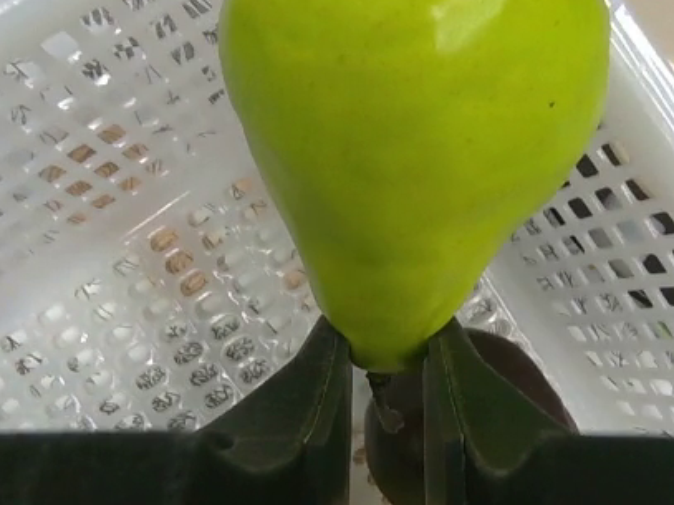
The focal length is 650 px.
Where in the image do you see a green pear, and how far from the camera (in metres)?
(414, 98), 0.085 metres

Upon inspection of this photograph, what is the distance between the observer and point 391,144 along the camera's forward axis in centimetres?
8.9

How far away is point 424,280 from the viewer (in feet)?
0.36

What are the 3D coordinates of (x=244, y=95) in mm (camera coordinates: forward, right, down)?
(98, -14, -23)

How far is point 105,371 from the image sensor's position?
0.787ft

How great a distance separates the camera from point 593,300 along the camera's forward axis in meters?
0.21

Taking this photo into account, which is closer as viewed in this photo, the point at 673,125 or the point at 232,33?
the point at 232,33

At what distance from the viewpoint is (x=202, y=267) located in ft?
0.78

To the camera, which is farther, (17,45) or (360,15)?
(17,45)

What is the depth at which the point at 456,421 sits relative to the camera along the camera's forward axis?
0.265 feet

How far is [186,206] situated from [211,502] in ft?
0.67

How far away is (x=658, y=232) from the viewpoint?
163mm

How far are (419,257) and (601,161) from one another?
0.271 ft

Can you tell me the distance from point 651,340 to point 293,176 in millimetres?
147

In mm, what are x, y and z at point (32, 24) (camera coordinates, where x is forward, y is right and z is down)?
(144, -65, -49)

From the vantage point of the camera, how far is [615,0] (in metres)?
0.13

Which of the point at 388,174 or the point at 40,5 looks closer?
the point at 388,174
